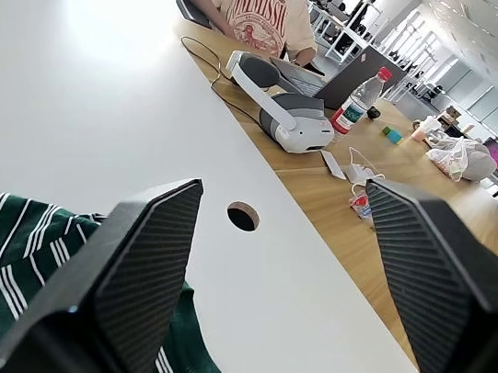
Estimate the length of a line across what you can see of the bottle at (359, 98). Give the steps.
Actual span ~ 5.9 cm
Edges: (353, 92), (369, 108)
Span in pixels = sqrt((369 - 353)**2 + (108 - 92)**2) = 23 px
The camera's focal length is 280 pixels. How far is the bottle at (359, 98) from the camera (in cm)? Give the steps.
Distance = focal length * actual span / span in pixels = 280 * 5.9 / 23 = 71.8 cm
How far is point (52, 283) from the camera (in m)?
0.054
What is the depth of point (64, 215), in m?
0.238
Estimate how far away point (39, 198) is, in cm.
24.5
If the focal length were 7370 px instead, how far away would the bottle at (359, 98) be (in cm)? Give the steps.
Distance = focal length * actual span / span in pixels = 7370 * 5.9 / 23 = 1890.6 cm
